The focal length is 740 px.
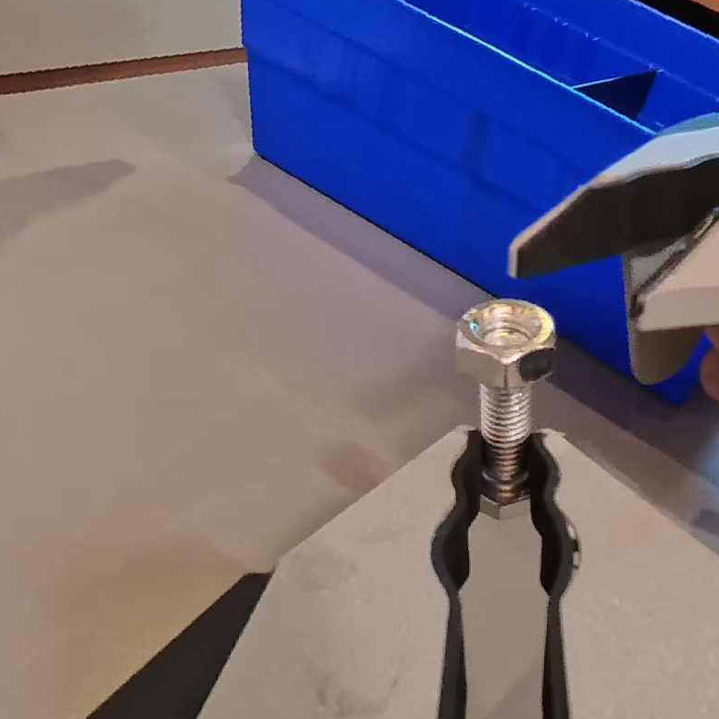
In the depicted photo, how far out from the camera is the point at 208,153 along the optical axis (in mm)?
434

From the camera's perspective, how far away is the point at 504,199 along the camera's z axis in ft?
1.12

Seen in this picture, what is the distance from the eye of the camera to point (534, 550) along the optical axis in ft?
0.78

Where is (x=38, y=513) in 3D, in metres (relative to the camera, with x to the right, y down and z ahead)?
(-0.088, 0.047, 0.228)

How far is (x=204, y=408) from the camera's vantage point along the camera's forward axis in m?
0.28

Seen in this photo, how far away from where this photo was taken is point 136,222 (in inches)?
14.41

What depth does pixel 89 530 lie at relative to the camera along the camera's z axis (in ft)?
0.74

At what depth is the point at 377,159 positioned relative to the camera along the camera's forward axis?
0.38 metres

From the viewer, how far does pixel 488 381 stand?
125 mm

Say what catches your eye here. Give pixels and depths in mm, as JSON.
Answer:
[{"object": "nut", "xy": [506, 339], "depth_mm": 125}, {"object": "bolt", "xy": [503, 419], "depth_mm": 131}, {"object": "blue bin", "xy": [485, 100], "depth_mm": 325}, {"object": "grey table", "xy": [10, 385], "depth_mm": 270}]
